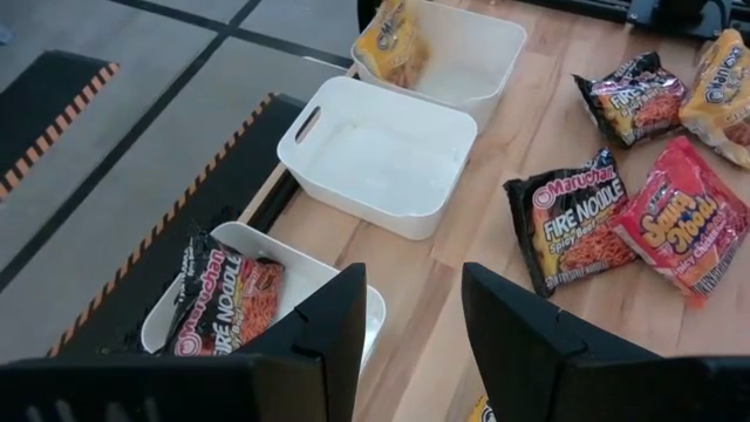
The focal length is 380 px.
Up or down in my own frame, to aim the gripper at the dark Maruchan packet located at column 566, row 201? down
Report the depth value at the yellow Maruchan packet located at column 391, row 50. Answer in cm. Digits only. 47.9
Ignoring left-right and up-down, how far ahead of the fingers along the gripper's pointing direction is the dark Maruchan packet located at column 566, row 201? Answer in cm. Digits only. 28.0
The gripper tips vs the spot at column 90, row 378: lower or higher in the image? higher
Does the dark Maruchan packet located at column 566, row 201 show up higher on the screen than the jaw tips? yes
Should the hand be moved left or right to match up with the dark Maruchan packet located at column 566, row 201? right
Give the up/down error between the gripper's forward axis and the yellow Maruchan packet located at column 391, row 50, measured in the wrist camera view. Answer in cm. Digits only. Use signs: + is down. -8.6
